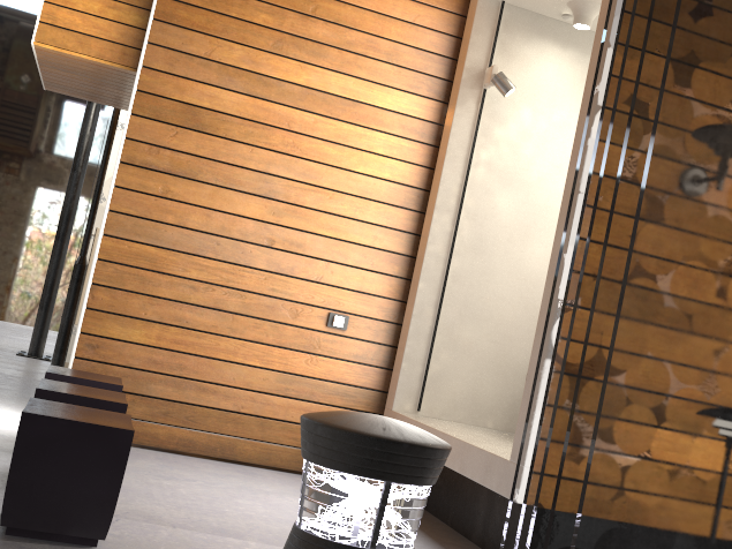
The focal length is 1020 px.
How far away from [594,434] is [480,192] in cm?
460

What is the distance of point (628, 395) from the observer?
137 centimetres

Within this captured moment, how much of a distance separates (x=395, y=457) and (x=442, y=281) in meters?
4.20

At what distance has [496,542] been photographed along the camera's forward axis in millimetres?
4494

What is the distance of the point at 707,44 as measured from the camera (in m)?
1.41

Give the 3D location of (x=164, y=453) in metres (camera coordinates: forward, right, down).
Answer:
(5.58, -1.09, 0.97)

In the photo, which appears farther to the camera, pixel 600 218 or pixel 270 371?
pixel 270 371

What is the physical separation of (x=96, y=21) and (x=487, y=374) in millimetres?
3389

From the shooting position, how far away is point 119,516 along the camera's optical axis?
3824 millimetres

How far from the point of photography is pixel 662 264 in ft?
4.54

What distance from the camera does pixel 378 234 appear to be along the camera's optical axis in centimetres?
593

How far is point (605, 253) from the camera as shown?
1.45 meters

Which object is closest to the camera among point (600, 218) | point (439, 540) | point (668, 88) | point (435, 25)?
point (668, 88)

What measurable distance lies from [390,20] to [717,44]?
15.5ft

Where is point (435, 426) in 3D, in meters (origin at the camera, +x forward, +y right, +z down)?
(5.19, 0.35, 0.77)

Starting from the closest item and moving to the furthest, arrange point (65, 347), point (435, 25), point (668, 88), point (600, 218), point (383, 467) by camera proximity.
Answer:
point (668, 88) < point (600, 218) < point (383, 467) < point (435, 25) < point (65, 347)

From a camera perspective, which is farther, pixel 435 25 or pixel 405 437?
pixel 435 25

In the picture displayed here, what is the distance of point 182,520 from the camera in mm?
3961

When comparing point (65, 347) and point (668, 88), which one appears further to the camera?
point (65, 347)

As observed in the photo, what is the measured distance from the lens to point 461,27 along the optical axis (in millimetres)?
6071

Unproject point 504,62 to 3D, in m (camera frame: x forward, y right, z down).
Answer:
(5.94, 0.81, -1.24)

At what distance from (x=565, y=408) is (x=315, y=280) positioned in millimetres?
4387

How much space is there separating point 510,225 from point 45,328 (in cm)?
584
